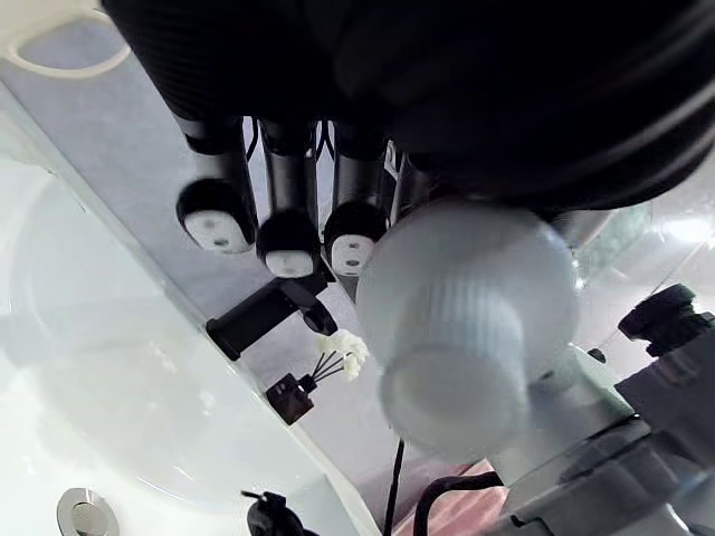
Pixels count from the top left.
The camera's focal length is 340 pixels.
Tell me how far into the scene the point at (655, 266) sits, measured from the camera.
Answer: It's 32.5 inches away.
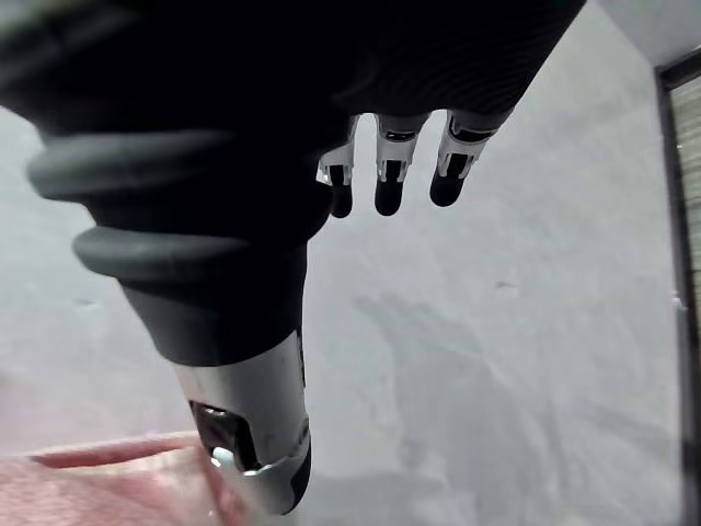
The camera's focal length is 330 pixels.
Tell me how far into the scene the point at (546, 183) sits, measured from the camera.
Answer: It's 17.7 inches away.
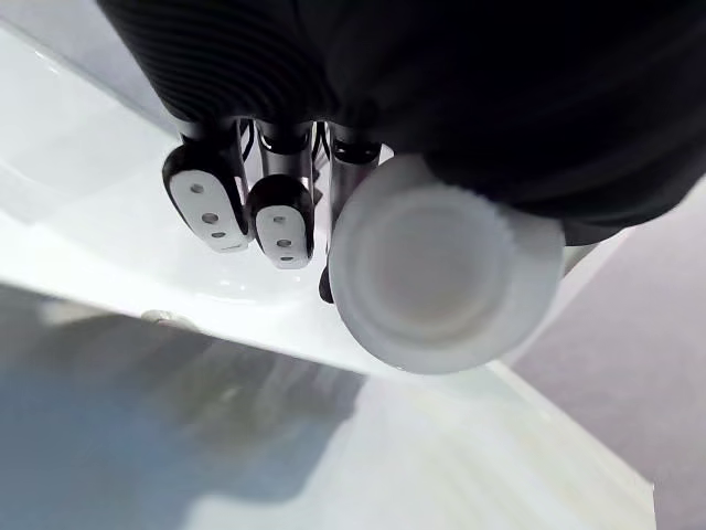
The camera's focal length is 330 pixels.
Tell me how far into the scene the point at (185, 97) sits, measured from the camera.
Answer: It's 2.8 inches away.
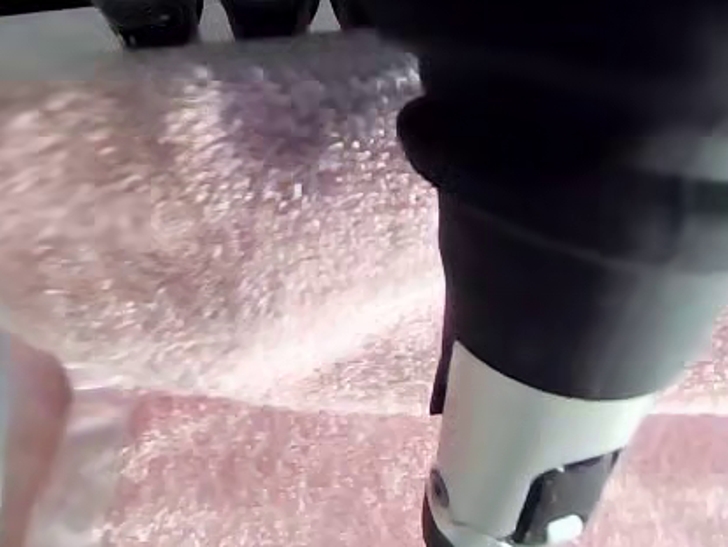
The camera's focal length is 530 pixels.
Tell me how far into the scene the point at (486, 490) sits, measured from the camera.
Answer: It's 3.0 inches away.
